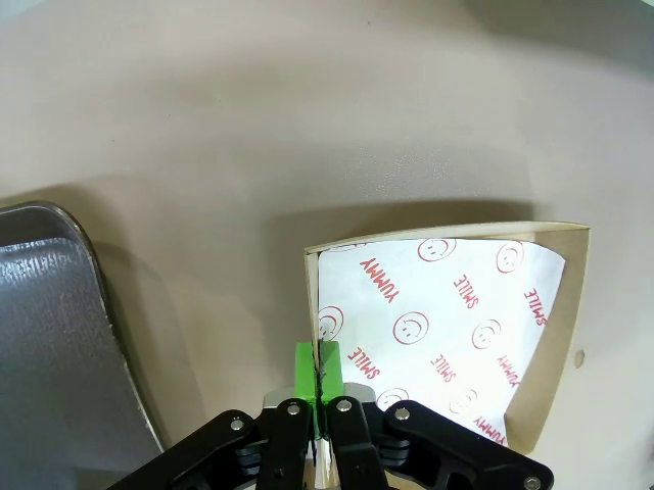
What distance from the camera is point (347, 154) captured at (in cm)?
15.3

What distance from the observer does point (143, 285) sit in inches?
6.30

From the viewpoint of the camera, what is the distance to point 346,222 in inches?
6.34

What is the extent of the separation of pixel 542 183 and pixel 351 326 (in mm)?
120

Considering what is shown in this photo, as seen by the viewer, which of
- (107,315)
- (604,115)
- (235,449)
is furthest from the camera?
(604,115)

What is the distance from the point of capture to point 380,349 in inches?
6.82

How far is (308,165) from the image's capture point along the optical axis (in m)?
0.153

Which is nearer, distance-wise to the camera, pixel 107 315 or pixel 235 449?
pixel 235 449

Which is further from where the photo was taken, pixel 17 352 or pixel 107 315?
pixel 17 352

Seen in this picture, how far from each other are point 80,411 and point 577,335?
310 millimetres

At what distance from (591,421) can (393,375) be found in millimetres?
199

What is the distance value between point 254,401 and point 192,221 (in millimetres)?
99

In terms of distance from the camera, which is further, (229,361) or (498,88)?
(229,361)

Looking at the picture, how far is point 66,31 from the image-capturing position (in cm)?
12.4

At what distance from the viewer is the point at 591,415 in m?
0.218

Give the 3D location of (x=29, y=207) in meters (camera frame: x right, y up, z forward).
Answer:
(-0.125, 0.018, 0.120)

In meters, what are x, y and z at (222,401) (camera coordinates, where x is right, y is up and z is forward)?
(-0.055, -0.081, 0.180)

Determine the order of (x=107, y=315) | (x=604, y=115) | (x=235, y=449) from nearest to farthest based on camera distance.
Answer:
(x=235, y=449) → (x=107, y=315) → (x=604, y=115)

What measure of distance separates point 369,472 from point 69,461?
0.236 meters

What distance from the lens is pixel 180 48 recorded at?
0.135 m

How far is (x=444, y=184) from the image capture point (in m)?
0.160

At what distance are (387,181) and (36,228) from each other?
16.4 centimetres

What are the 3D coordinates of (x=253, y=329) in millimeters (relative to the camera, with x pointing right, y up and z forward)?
(-34, -38, 170)
